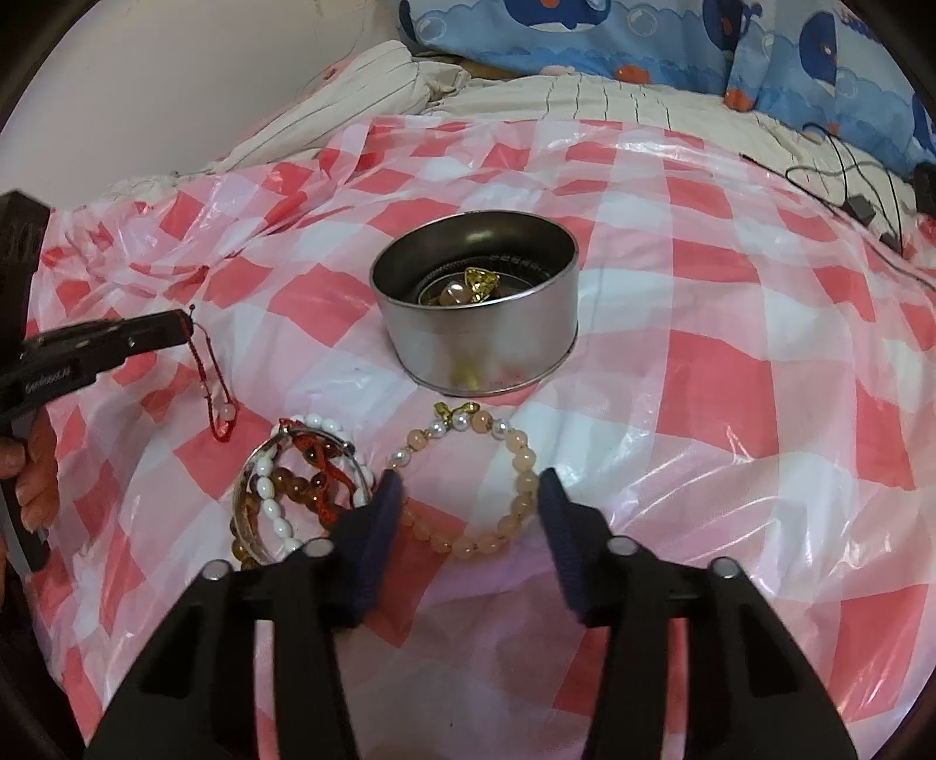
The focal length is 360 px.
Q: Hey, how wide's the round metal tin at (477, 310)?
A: 8.6 cm
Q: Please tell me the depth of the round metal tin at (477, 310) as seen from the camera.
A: 12.7 cm
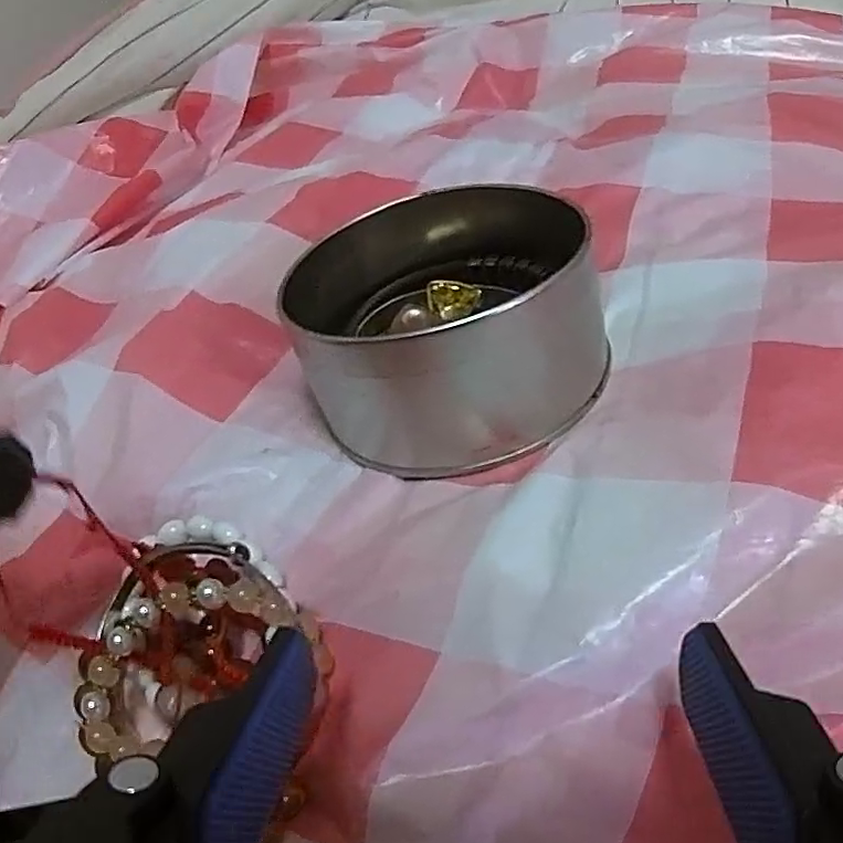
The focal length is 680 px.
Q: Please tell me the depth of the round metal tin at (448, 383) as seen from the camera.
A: 17.4 cm
